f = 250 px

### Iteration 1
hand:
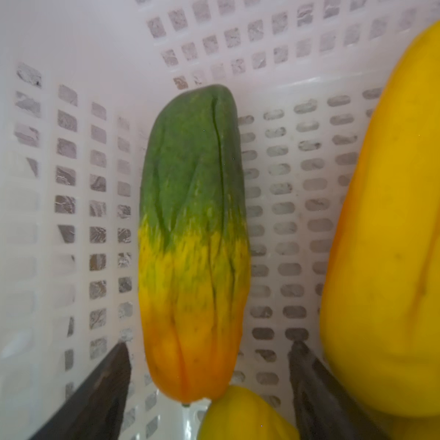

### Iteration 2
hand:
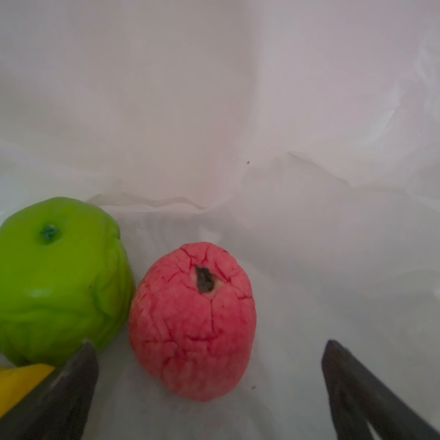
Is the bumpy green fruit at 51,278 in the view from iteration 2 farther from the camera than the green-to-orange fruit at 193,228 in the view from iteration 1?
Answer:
yes
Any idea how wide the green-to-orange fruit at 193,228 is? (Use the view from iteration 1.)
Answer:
1.7 inches
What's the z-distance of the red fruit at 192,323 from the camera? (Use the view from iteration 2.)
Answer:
4.1 inches
